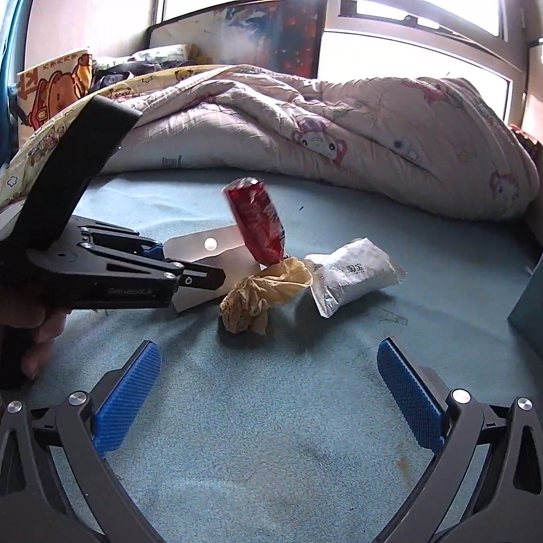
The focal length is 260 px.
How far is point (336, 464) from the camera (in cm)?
11.8
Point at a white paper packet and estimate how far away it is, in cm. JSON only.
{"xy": [358, 268], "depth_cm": 20.4}
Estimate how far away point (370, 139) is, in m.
0.378
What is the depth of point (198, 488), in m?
0.103
